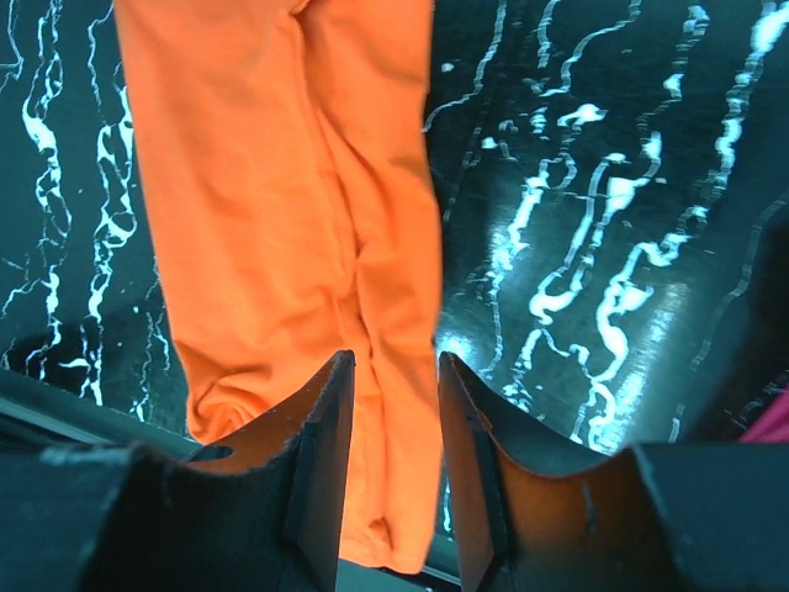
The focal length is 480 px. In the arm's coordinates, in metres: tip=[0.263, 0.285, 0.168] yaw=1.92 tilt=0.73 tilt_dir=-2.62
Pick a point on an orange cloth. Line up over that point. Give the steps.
Orange cloth: pixel (277, 107)
Going straight down, the gripper lands at: (433, 296)
Gap right in the image: about -0.089 m
Gap up in the image: about 0.109 m
Image right, in the arm's axes = (cos(yaw), sin(yaw)) = (cos(1.92), sin(1.92)) = (-0.342, 0.940)
Image up, in the arm's axes = (-sin(yaw), cos(yaw)) = (-0.940, -0.342)
Move = gap right * image right + gap up * image up = -0.089 * (-0.342, 0.940) + 0.109 * (-0.940, -0.342) = (-0.072, -0.121) m
Target = tip + move = (0.263, 0.285) + (-0.072, -0.121) = (0.191, 0.164) m
Distance to move = sqrt((-0.072)^2 + (-0.121)^2) = 0.141 m
Lined up to begin with (within 0.02 m)? 0.141 >= 0.02, so no
